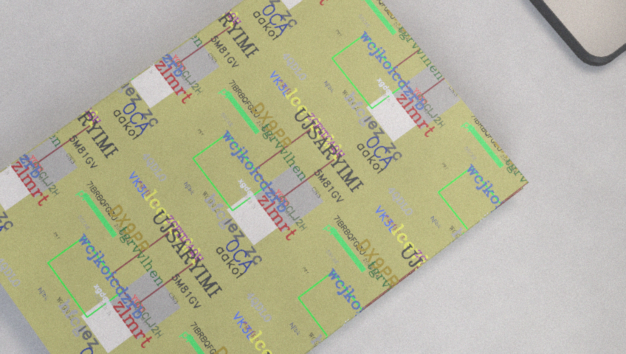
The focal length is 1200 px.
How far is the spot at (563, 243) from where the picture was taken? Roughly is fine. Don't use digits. Nineteen inches.
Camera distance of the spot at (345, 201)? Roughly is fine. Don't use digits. Nineteen inches.
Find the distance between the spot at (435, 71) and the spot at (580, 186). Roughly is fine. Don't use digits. Three inches.
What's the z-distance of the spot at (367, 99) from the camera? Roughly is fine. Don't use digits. Nineteen inches.
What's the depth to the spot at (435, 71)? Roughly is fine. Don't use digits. Nineteen inches.
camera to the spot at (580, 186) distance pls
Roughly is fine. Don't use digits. Nineteen inches.
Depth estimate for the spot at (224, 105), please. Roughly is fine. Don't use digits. Nineteen inches.
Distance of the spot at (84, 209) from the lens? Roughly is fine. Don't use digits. Nineteen inches.
